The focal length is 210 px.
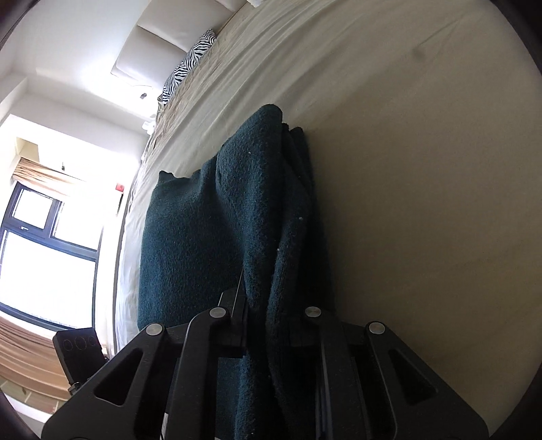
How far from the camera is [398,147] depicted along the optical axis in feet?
0.309

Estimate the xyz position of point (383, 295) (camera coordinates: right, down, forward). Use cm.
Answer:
(5.5, 3.7, 8.3)

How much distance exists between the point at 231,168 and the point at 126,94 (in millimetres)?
2240

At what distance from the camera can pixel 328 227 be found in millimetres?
116

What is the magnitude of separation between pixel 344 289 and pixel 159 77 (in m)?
1.892

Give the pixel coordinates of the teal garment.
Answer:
(203, 237)

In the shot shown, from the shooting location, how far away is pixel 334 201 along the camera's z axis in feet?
0.386

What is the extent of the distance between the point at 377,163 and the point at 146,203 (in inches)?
22.44

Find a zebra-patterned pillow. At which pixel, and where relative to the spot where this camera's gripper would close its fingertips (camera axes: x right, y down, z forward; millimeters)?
[189,64], offset (-493, -1013, 890)

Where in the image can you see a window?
(44,244)

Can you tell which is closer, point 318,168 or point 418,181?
point 418,181

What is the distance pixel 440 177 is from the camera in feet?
0.243

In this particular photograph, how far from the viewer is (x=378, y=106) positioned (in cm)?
10.7

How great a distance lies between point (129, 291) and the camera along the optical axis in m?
0.448

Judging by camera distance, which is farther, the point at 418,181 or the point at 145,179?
the point at 145,179

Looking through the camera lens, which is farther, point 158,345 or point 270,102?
point 270,102

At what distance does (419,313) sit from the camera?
0.067 m

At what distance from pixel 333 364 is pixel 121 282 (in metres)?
0.743

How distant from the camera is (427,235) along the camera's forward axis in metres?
0.075

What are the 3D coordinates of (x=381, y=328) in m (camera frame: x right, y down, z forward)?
(0.045, 0.044, 0.065)
